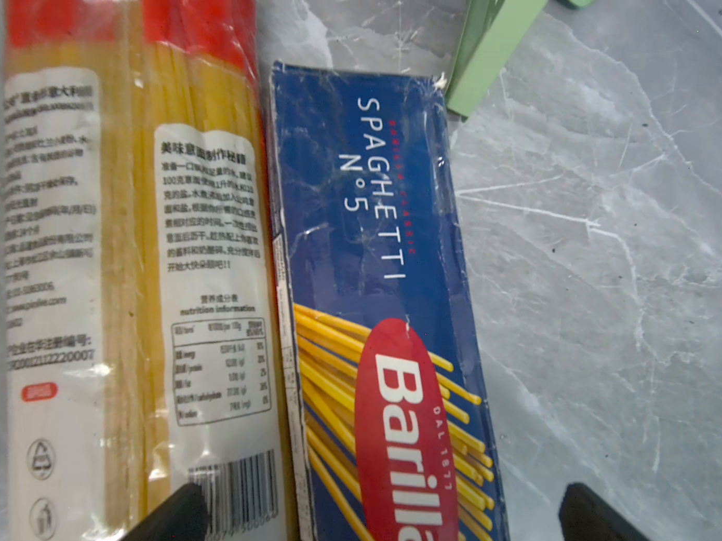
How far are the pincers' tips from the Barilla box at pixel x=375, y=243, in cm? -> 7.5 cm.
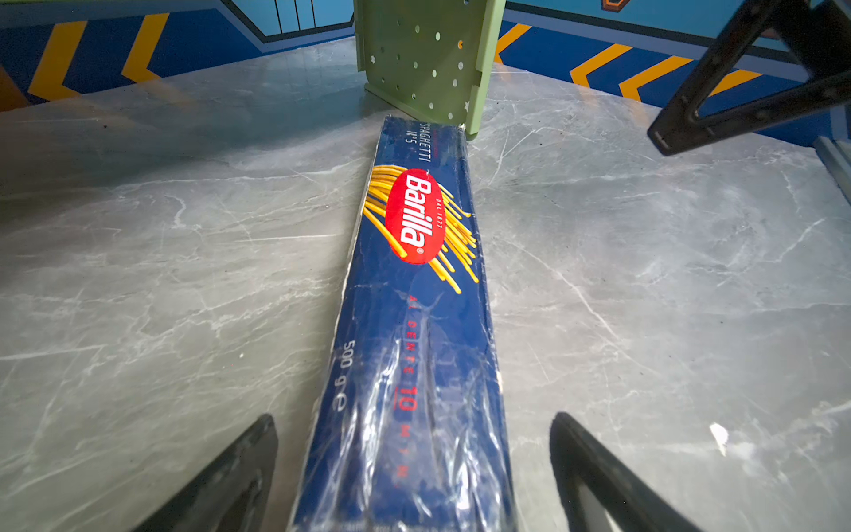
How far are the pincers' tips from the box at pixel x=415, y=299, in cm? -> 4.5 cm.
